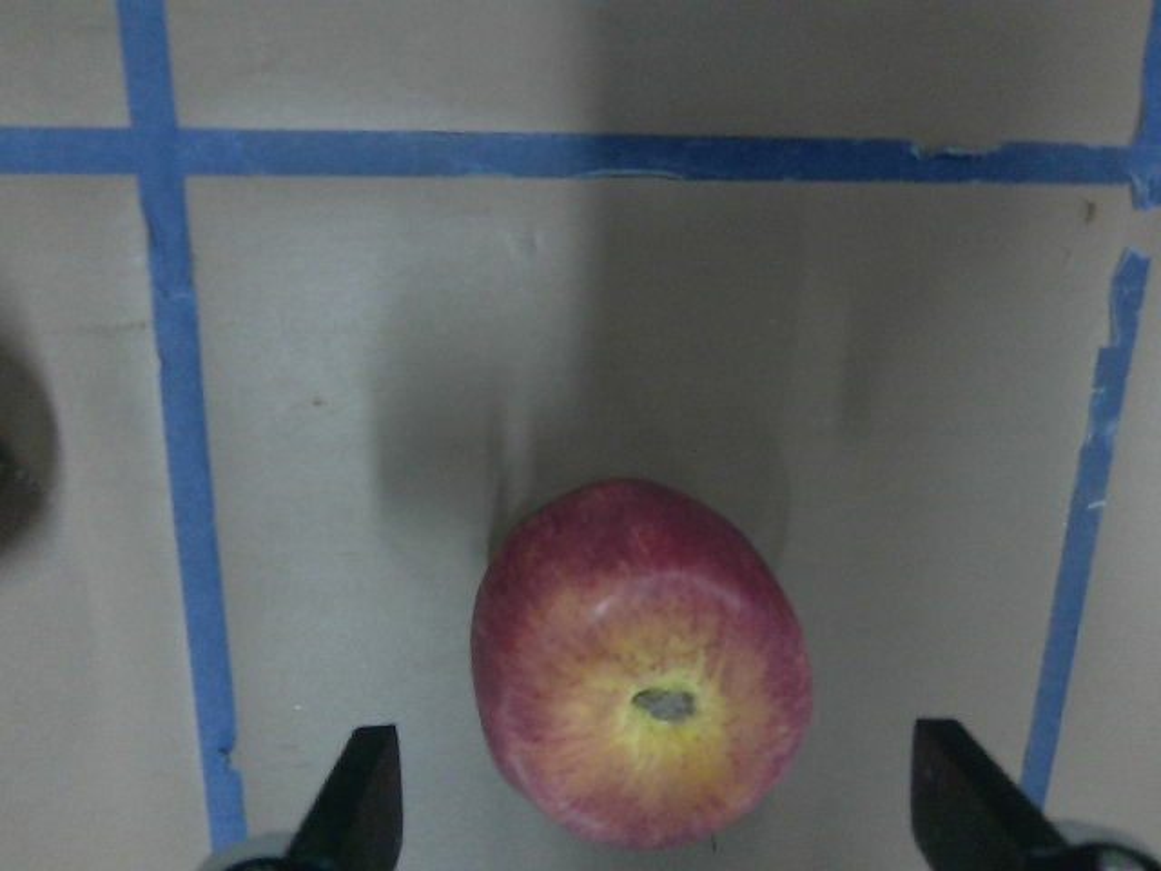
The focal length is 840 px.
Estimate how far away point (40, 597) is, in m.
0.210
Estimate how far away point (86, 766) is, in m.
0.223
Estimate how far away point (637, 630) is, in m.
0.162
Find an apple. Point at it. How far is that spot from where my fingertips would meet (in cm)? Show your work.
Where the fingertips would meet: at (650, 740), depth: about 16.0 cm
Apple: at (639, 663), depth: about 16.4 cm
Ahead = object depth - fingertip depth = 16.4 - 16.0 = 0.4 cm
Right of the fingertips: about -0.2 cm
Down from the fingertips: about -1.4 cm
Distance = sqrt(ahead^2 + right^2 + down^2) = sqrt(0.4^2 + (-0.2)^2 + (-1.4)^2) = 1.5 cm
